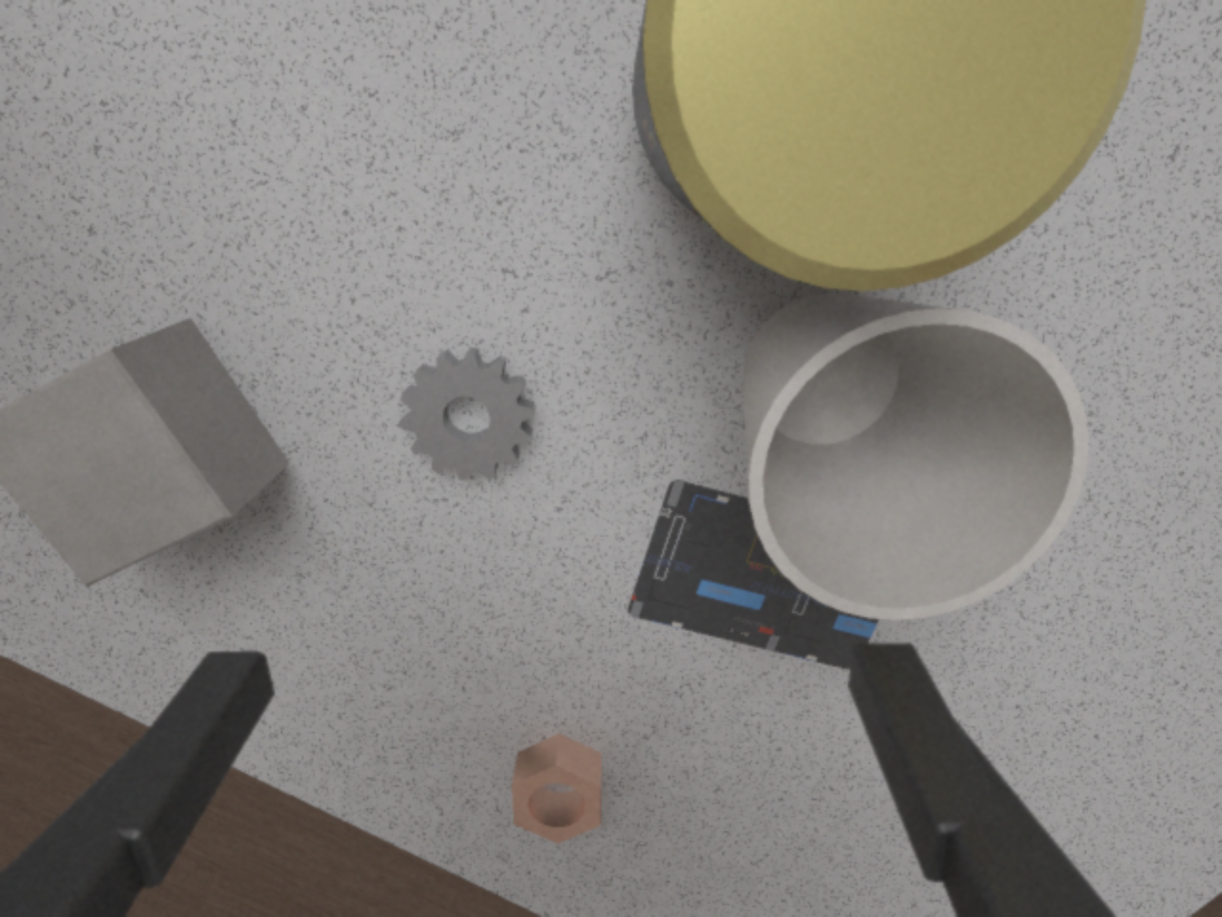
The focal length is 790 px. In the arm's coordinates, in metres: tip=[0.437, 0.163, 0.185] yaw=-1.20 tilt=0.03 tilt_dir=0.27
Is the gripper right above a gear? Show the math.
Gear: pixel (476, 386)
Spot straight below the gripper: (591, 380)
Error right in the picture ~ -0.035 m
Error up in the picture ~ 0.001 m
Picture right, in the arm's axes = (cos(yaw), sin(yaw)) = (cos(-1.20), sin(-1.20)) = (0.362, -0.932)
Picture up, in the arm's axes = (-sin(yaw), cos(yaw)) = (0.932, 0.362)
Move = error right * picture right + error up * picture up = -0.035 * (0.362, -0.932) + 0.001 * (0.932, 0.362) = (-0.012, 0.033) m
Target = tip + move = (0.437, 0.163) + (-0.012, 0.033) = (0.425, 0.196) m
Distance to move = sqrt((-0.012)**2 + 0.033**2) = 0.035 m
Lined up (within 0.02 m)? 0.035 >= 0.02, so no
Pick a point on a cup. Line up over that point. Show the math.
Cup: pixel (907, 451)
Spot straight below the gripper: (591, 380)
Error right in the picture ~ 0.091 m
Error up in the picture ~ -0.016 m
Picture right, in the arm's axes = (cos(yaw), sin(yaw)) = (cos(-1.20), sin(-1.20)) = (0.362, -0.932)
Picture up, in the arm's axes = (-sin(yaw), cos(yaw)) = (0.932, 0.362)
Move = error right * picture right + error up * picture up = 0.091 * (0.362, -0.932) + (-0.016) * (0.932, 0.362) = (0.018, -0.091) m
Target = tip + move = (0.437, 0.163) + (0.018, -0.091) = (0.455, 0.072) m
Distance to move = sqrt(0.018**2 + (-0.091)**2) = 0.093 m
Lined up before the move (within 0.02 m)? 0.093 >= 0.02, so no
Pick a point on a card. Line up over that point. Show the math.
Card: pixel (734, 583)
Spot straight below the gripper: (591, 380)
Error right in the picture ~ 0.047 m
Error up in the picture ~ -0.073 m
Picture right, in the arm's axes = (cos(yaw), sin(yaw)) = (cos(-1.20), sin(-1.20)) = (0.362, -0.932)
Picture up, in the arm's axes = (-sin(yaw), cos(yaw)) = (0.932, 0.362)
Move = error right * picture right + error up * picture up = 0.047 * (0.362, -0.932) + (-0.073) * (0.932, 0.362) = (-0.051, -0.070) m
Target = tip + move = (0.437, 0.163) + (-0.051, -0.070) = (0.386, 0.093) m
Distance to move = sqrt((-0.051)**2 + (-0.070)**2) = 0.087 m
Lined up before the move (within 0.02 m)? 0.087 >= 0.02, so no
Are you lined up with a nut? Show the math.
Nut: pixel (550, 805)
Spot straight below the gripper: (591, 380)
Error right in the picture ~ -0.021 m
Error up in the picture ~ -0.165 m
Picture right, in the arm's axes = (cos(yaw), sin(yaw)) = (cos(-1.20), sin(-1.20)) = (0.362, -0.932)
Picture up, in the arm's axes = (-sin(yaw), cos(yaw)) = (0.932, 0.362)
Move = error right * picture right + error up * picture up = -0.021 * (0.362, -0.932) + (-0.165) * (0.932, 0.362) = (-0.161, -0.040) m
Target = tip + move = (0.437, 0.163) + (-0.161, -0.040) = (0.276, 0.123) m
Distance to move = sqrt((-0.161)**2 + (-0.040)**2) = 0.166 m
Lined up (within 0.02 m)? 0.166 >= 0.02, so no
